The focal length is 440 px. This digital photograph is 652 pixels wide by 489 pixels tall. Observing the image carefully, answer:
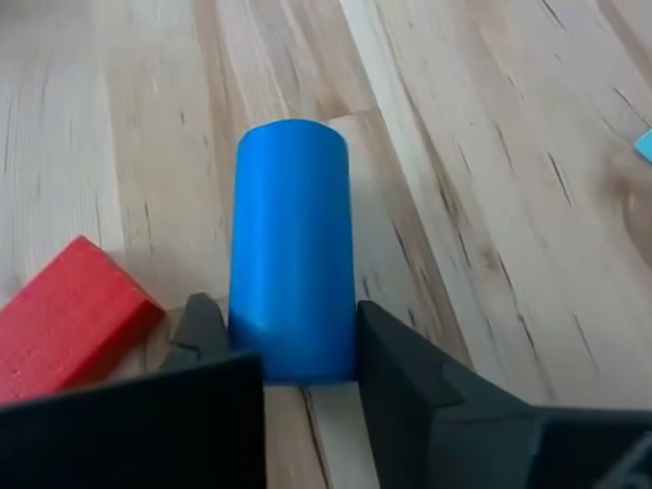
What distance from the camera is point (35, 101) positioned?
0.14 metres

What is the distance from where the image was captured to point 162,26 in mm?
157

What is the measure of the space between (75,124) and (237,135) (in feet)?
0.18

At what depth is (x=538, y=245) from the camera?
0.13 m

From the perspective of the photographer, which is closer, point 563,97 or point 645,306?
point 645,306

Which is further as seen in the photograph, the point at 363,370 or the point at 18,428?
the point at 363,370

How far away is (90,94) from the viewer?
14.6cm

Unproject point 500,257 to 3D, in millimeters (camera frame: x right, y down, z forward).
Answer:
(49, 4, 128)

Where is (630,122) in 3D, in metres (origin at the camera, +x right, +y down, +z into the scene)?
(0.096, -0.038, 0.144)

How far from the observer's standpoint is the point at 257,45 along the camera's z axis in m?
0.15

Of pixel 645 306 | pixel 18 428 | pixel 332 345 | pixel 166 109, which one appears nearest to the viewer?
pixel 18 428

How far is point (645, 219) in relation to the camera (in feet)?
0.43

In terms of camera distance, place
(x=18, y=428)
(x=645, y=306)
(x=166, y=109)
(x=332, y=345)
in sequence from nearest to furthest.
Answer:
(x=18, y=428) < (x=332, y=345) < (x=645, y=306) < (x=166, y=109)

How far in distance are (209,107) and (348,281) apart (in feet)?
0.27

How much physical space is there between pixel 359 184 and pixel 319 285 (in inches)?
1.91

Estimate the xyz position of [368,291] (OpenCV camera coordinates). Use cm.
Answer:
(1.2, 1.3, 12.4)

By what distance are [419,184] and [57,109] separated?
0.12 metres

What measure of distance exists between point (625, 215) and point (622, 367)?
44 millimetres

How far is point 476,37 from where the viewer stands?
15.6 cm

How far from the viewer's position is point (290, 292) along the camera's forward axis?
0.312ft

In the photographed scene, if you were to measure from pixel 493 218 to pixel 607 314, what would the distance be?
3.9cm

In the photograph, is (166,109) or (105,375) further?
(166,109)

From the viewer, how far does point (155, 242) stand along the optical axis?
128 mm
